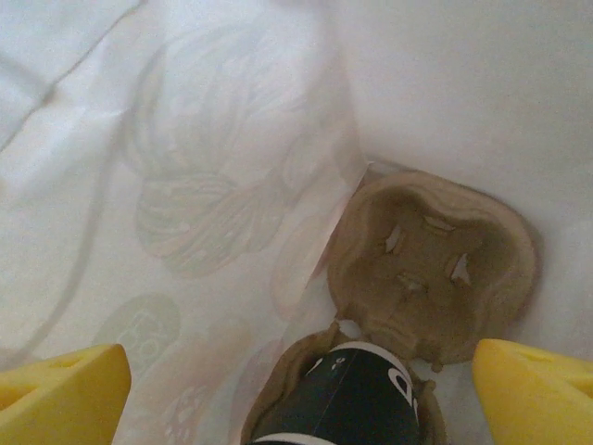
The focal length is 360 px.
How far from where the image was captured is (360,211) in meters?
0.238

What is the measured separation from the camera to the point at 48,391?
67 millimetres

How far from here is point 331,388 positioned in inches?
6.60

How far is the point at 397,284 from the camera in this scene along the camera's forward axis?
23.8cm

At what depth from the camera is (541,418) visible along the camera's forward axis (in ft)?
0.228

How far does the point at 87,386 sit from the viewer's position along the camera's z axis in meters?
0.078

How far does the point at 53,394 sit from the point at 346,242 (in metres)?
0.190

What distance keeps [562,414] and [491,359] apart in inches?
0.86

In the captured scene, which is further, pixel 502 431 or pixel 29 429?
pixel 502 431

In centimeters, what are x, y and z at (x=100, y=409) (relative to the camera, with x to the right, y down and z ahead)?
(-4.5, 4.3, 8.2)

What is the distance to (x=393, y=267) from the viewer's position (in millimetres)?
240

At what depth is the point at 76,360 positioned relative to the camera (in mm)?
81

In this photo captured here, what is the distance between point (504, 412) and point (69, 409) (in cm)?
9.4

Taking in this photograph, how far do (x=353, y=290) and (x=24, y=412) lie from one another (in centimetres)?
19.5

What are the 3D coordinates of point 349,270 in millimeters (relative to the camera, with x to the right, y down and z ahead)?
(34, 31, 238)
